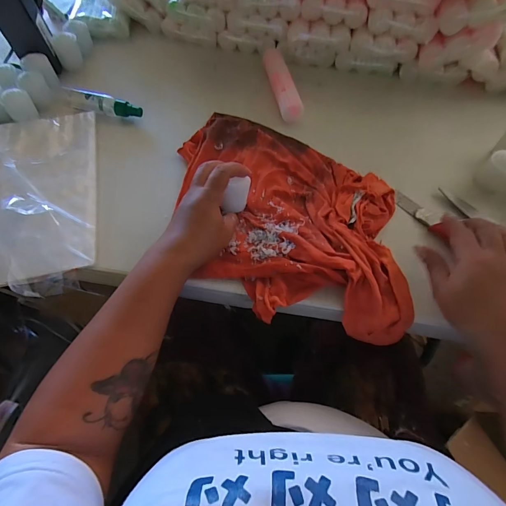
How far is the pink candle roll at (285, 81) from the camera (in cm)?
50.3
